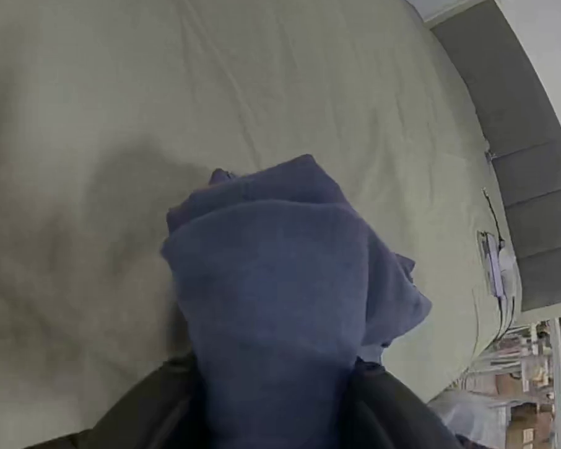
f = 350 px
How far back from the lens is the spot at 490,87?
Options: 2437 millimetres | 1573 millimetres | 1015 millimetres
1015 millimetres
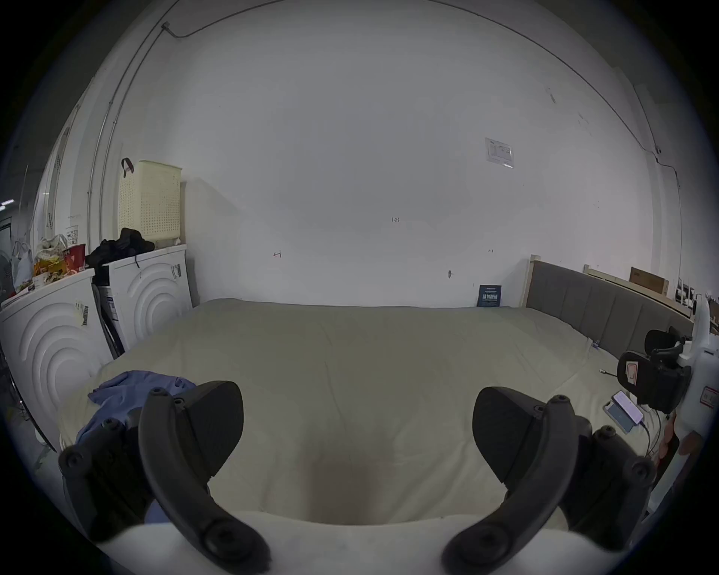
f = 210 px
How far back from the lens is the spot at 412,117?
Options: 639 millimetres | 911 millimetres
911 millimetres
